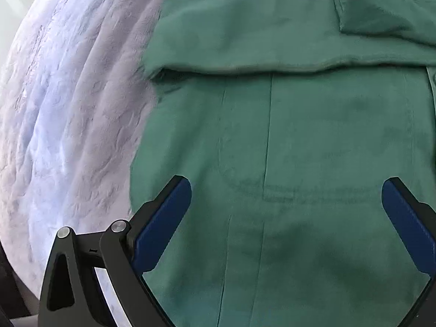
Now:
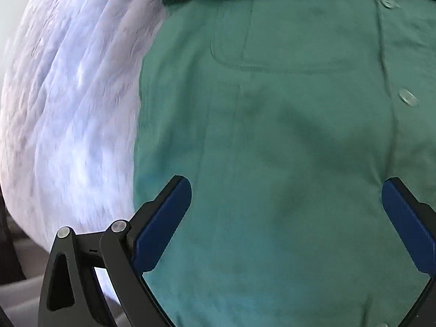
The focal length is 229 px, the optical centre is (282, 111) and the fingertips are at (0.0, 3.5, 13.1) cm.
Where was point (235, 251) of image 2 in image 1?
out of view
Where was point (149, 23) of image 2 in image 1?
[135, 105]
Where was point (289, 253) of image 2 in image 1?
out of view
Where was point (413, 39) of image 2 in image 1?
out of view
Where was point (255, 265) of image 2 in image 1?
out of view
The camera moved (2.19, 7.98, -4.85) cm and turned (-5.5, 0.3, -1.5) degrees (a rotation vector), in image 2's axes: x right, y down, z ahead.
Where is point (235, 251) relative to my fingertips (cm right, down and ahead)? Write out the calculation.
Same point in image 1: out of view, so can't triangulate
Depth by eye ≈ 15.4 cm
Right of the camera ≈ -3.8 cm
Down from the camera ≈ 11.1 cm
From the fingertips = (right, down, depth) − fingertips = (-3.8, 11.1, 15.4) − (0.0, 3.5, 13.1) = (-3.8, 7.6, 2.3) cm
Between the fingers? no
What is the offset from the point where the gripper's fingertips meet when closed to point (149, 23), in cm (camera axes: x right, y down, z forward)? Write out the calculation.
Same point in image 1: (135, 105)
Lens distortion: too large to triangulate
Depth by eye ≈ 21.2 cm
Right of the camera ≈ -15.0 cm
Down from the camera ≈ -10.0 cm
From the fingertips = (right, down, depth) − fingertips = (-15.0, -10.0, 21.2) − (0.0, 3.5, 13.1) = (-15.0, -13.5, 8.1) cm
Between the fingers? no
